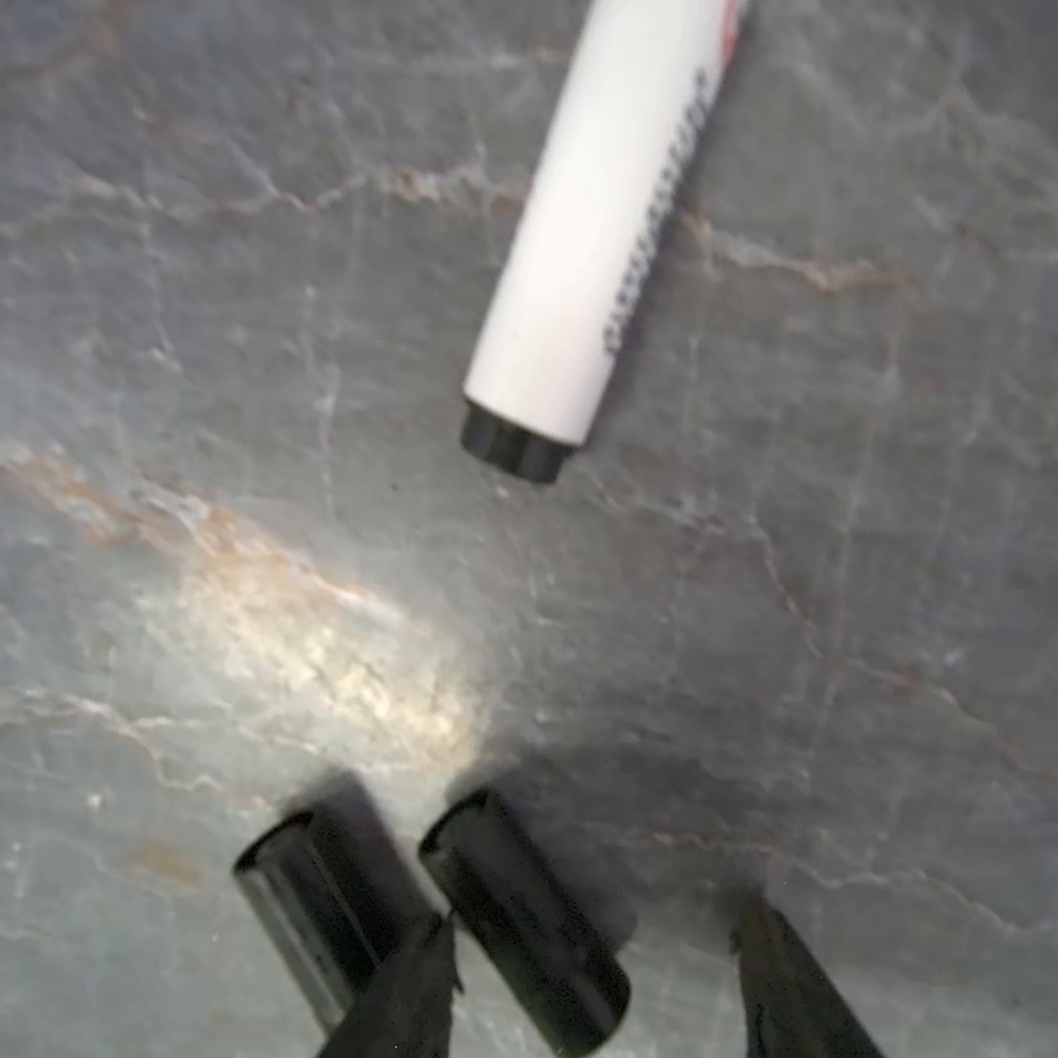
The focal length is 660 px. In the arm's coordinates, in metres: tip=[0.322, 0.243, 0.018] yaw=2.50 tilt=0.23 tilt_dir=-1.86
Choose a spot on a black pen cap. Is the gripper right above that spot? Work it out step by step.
Black pen cap: at (525, 923)
Going straight down, the gripper lands at: (590, 948)
Offset right in the picture ~ -0.008 m
Offset up in the picture ~ 0.007 m
Picture right, in the arm's axes = (cos(yaw), sin(yaw)) = (cos(2.50), sin(2.50)) = (-0.801, 0.598)
Picture up, in the arm's axes = (-sin(yaw), cos(yaw)) = (-0.598, -0.801)
Move = offset right * picture right + offset up * picture up = -0.008 * (-0.801, 0.598) + 0.007 * (-0.598, -0.801) = (0.002, -0.010) m
Target = tip + move = (0.322, 0.243) + (0.002, -0.010) = (0.324, 0.233) m
Distance to move = sqrt(0.002**2 + (-0.010)**2) = 0.010 m
Lined up (within 0.02 m)? 0.010 < 0.02, so yes
